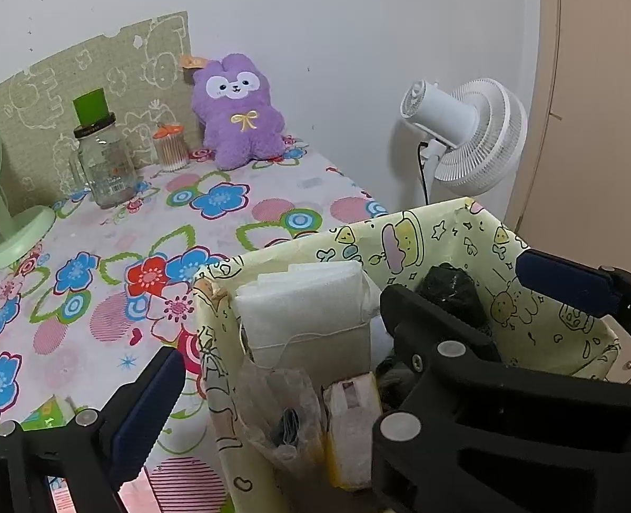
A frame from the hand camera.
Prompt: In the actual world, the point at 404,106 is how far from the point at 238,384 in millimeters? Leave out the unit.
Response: 676

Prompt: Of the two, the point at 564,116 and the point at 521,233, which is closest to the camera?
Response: point at 564,116

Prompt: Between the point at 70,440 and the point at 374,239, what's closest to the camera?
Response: point at 70,440

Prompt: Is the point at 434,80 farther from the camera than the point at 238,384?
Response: yep

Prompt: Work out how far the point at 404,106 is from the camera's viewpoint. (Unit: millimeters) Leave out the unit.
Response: 638

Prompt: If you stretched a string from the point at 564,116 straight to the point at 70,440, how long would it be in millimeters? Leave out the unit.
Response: 1227

